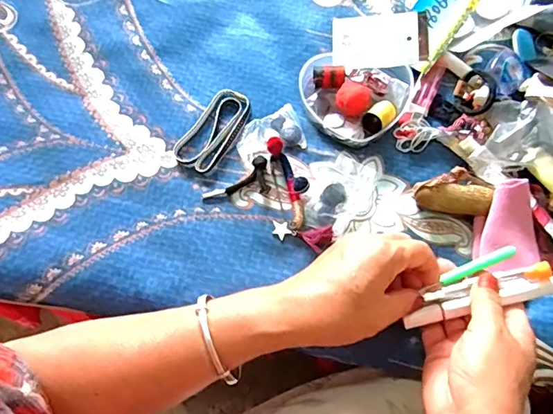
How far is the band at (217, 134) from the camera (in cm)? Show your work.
Opposite edges: (244, 95), (185, 166)
Physical size: about 8.7 cm
Size in the image = sqrt((244 - 185)^2 + (166 - 95)^2) = 92 px
Focal length: about 470 px
Distance from the camera = focal length * physical size / size in the image = 470 * 8.7 / 92 = 44.4 cm
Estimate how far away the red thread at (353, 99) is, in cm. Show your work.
Opposite edges: (368, 87), (344, 117)
Physical size: about 3.6 cm
Size in the image = sqrt((368 - 344)^2 + (117 - 87)^2) = 38 px
Distance from the camera = focal length * physical size / size in the image = 470 * 3.6 / 38 = 44.5 cm
